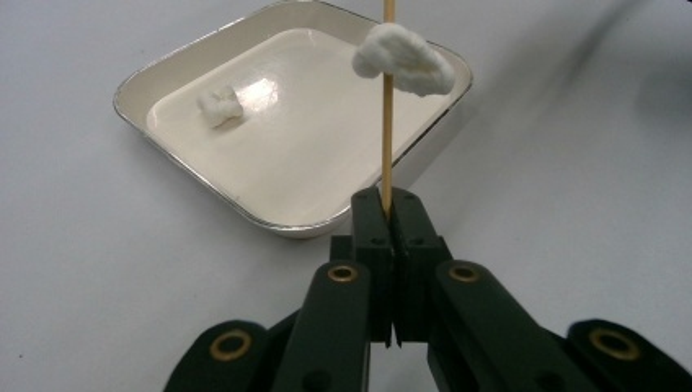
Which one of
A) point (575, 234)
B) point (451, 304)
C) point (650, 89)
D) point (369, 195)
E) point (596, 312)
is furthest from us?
point (650, 89)

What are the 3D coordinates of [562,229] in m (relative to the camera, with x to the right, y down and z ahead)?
(0.093, 0.014, 0.152)

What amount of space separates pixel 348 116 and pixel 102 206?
127mm

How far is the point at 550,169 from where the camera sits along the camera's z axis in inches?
6.81

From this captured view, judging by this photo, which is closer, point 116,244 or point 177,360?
point 177,360

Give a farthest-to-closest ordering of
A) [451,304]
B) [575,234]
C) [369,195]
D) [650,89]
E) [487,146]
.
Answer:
[650,89], [487,146], [575,234], [369,195], [451,304]

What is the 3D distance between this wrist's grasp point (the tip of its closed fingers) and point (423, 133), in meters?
0.063

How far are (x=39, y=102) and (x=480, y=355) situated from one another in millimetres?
266

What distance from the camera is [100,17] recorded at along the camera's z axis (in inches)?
10.62

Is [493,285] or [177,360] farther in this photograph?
[177,360]

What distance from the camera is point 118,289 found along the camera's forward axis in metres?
0.137

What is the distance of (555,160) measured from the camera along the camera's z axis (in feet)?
0.577

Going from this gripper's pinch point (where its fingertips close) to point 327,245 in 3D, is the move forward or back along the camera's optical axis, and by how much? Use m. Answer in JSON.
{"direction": "forward", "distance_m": 0.034}

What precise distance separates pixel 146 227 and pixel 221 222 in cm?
3.3

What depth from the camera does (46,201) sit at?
16.3 centimetres

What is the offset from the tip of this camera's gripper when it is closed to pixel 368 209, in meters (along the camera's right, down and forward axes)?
(-0.004, -0.004, -0.019)

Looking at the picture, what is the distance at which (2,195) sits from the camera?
0.165 meters

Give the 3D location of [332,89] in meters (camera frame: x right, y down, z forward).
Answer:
(-0.008, -0.063, 0.209)

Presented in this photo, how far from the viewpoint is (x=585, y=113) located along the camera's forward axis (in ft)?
0.649

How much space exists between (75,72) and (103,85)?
1.10 inches

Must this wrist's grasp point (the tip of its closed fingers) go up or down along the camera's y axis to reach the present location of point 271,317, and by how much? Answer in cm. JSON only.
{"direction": "down", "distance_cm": 3.7}

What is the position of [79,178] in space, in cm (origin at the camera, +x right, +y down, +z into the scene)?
(-13.0, -0.9, 17.1)

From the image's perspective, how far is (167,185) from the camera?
168mm

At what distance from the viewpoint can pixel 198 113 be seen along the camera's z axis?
196mm

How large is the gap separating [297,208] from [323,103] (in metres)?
0.073

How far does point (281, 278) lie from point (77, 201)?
0.106 metres

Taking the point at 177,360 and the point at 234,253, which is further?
the point at 234,253
